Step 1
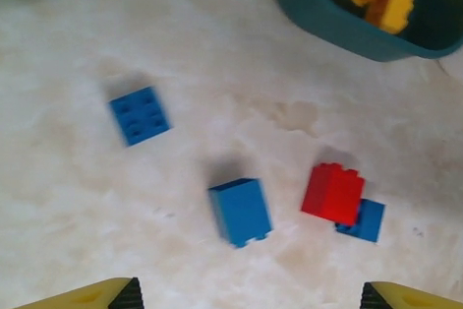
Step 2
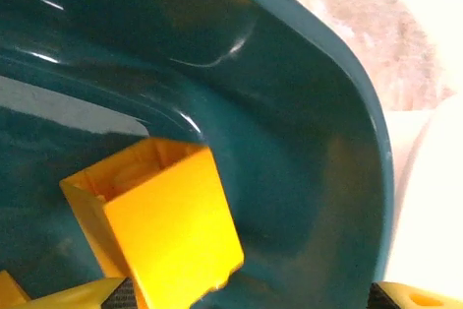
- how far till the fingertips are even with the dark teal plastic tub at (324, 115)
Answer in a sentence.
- Along the gripper's pointing direction, the dark teal plastic tub at (324, 115) lies ahead of the fingertips by 2.8 centimetres.
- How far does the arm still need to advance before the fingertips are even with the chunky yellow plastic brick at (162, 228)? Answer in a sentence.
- Counting only the direction the gripper points, the chunky yellow plastic brick at (162, 228) is ahead of the jaw tips by 1.0 centimetres.
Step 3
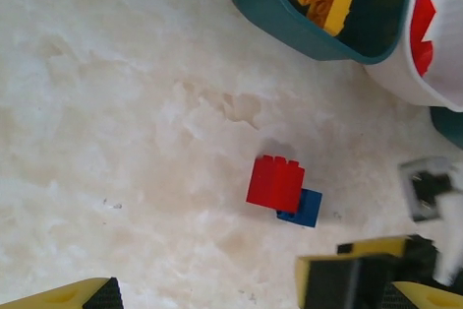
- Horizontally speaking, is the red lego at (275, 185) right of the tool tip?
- Yes
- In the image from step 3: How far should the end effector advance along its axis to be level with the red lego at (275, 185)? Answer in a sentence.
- Projected onto the approach axis, the distance from the fingertips to the red lego at (275, 185) comes to 20.1 centimetres.
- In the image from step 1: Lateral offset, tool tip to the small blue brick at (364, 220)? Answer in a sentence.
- Compared with the fingertips, the small blue brick at (364, 220) sits off to the side by 8.8 centimetres to the right.
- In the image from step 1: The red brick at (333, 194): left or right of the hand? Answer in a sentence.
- Measured against the claw, the red brick at (333, 194) lies right.
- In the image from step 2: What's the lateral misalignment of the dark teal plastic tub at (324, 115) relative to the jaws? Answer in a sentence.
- Measured sideways from the fingers, the position of the dark teal plastic tub at (324, 115) is 1.9 centimetres to the right.
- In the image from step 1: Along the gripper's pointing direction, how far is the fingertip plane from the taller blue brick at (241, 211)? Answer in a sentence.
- The forward offset of the taller blue brick at (241, 211) from the gripper's fingertips along the gripper's axis is 15.3 centimetres.
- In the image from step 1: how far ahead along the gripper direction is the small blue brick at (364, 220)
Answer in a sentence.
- Depth-wise, along the approach, the small blue brick at (364, 220) lies in front of the fingers by 18.1 centimetres.
